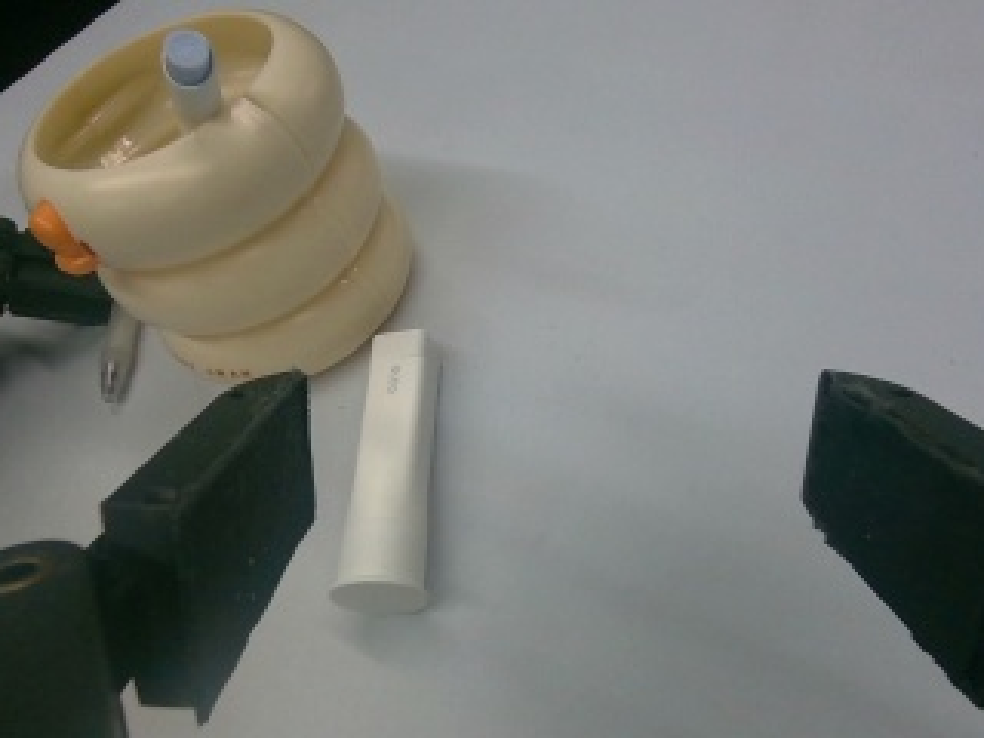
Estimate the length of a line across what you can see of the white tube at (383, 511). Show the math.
True span: about 8.8 cm
Opposite edges: (378, 613), (394, 334)
Span in the image = sqrt((394 - 378)^2 + (613 - 334)^2) = 279 px
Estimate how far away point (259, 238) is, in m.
0.197
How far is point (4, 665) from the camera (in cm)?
5.0
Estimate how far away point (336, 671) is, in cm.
18.5
